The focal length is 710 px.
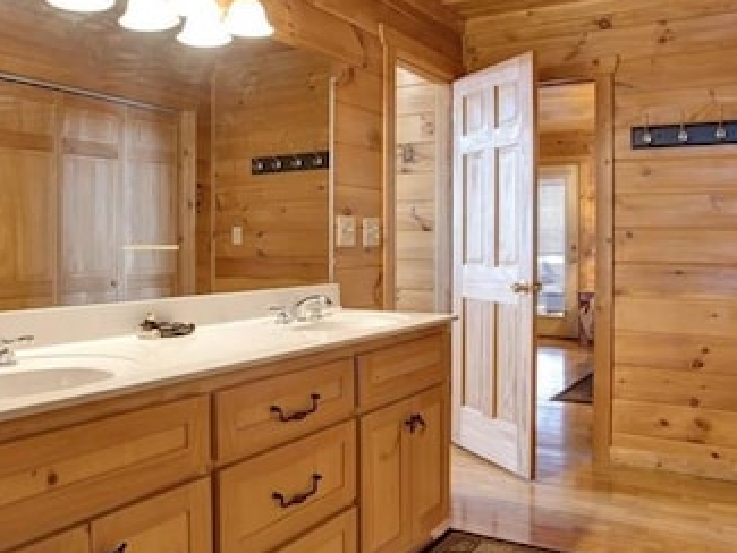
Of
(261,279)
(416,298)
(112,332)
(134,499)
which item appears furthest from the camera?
(416,298)

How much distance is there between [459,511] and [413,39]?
220cm

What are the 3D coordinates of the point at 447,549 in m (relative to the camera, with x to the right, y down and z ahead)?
(0.29, 0.98, 2.61)

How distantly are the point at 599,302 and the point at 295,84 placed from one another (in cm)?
188

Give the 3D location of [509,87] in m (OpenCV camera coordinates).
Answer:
(0.69, -0.92, 3.36)

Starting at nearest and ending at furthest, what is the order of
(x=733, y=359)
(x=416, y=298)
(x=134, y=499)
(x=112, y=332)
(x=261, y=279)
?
1. (x=134, y=499)
2. (x=112, y=332)
3. (x=261, y=279)
4. (x=733, y=359)
5. (x=416, y=298)

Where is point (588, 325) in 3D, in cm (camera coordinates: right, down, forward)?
(234, 51, 740)

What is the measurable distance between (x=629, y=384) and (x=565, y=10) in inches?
76.3

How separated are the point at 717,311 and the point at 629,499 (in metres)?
0.98

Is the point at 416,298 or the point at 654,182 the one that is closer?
the point at 654,182

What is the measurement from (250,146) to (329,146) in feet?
1.47

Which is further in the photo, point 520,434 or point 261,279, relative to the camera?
point 520,434

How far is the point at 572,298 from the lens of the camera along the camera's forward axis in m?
7.75

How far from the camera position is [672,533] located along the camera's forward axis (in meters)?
2.72

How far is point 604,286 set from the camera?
3512 mm

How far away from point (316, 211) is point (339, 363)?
3.21ft

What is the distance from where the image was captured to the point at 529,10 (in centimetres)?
363

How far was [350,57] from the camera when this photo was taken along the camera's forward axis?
2995 millimetres

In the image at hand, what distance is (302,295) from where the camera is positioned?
280 centimetres

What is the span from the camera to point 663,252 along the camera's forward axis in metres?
3.38

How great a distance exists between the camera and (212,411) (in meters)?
1.64

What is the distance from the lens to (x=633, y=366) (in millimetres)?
3493

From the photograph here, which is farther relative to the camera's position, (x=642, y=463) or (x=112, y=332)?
(x=642, y=463)
